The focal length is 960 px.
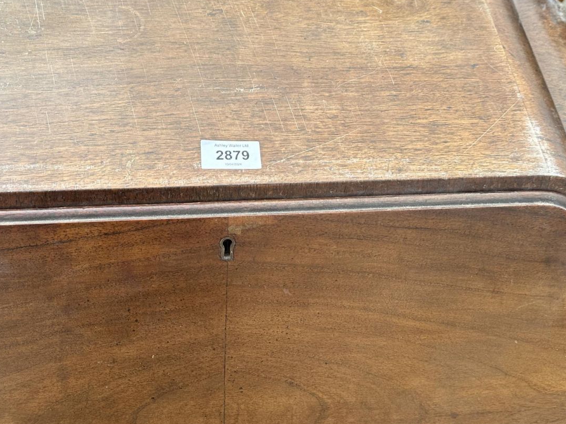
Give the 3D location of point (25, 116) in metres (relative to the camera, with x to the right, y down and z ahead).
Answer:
(-0.21, -0.08, 0.79)

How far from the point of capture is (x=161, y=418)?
0.87 m

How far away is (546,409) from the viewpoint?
94 cm

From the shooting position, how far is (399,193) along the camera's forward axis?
80 centimetres

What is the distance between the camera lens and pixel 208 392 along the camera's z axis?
86 cm

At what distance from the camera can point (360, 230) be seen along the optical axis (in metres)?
0.80

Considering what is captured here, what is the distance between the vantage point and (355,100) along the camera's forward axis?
84cm

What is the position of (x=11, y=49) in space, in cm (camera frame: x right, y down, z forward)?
(-24, -14, 83)

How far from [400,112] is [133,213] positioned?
25cm

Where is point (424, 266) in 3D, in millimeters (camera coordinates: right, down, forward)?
(120, 46, 828)

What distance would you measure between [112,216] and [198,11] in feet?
0.82

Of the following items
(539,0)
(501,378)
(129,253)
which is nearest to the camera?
(129,253)

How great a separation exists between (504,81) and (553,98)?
0.39 ft

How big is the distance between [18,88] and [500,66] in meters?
0.43

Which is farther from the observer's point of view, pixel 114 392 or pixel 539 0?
pixel 539 0

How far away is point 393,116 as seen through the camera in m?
0.84

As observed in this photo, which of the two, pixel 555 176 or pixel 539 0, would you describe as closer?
pixel 555 176

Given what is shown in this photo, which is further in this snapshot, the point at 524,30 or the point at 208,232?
the point at 524,30

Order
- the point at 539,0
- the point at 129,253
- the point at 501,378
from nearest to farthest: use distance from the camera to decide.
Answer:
the point at 129,253 → the point at 501,378 → the point at 539,0

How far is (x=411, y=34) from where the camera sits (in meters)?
0.91

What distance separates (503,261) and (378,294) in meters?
0.11

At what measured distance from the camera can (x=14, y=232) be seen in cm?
74

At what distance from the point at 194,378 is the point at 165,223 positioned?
0.17 m
